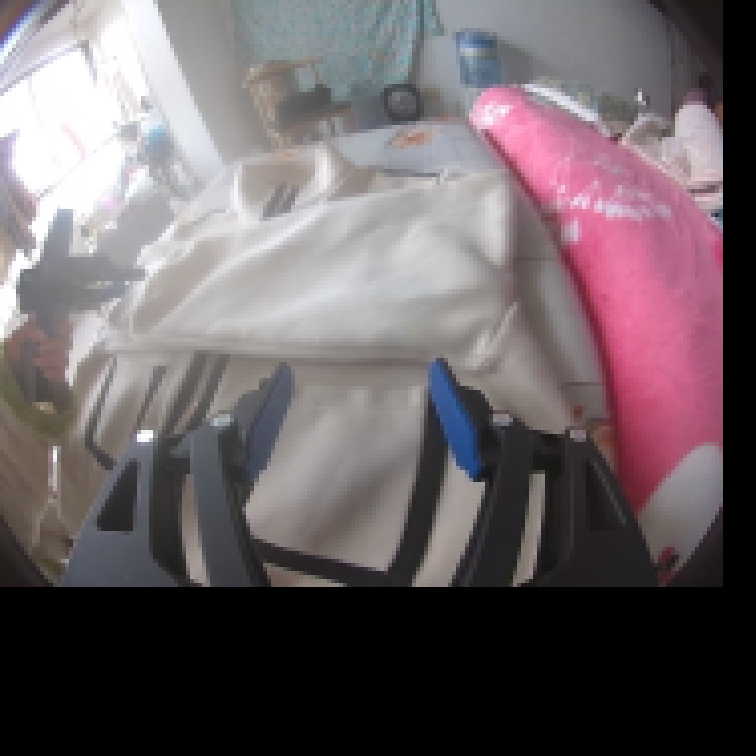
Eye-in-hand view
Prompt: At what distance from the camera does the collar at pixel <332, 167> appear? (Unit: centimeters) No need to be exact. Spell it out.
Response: Thirty-one centimetres

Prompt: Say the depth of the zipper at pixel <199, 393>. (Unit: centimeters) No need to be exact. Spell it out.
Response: Eighteen centimetres

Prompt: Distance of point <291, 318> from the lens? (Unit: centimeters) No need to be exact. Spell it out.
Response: Nineteen centimetres

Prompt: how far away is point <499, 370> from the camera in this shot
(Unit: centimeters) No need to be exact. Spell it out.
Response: Twelve centimetres

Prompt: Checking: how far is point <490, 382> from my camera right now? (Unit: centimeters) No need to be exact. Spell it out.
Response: Twelve centimetres

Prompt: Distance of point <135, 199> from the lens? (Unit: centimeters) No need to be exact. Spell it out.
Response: One hundred seven centimetres

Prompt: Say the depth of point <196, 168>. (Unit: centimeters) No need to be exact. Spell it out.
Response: One hundred fifty centimetres

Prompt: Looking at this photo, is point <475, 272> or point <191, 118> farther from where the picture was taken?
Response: Point <191, 118>

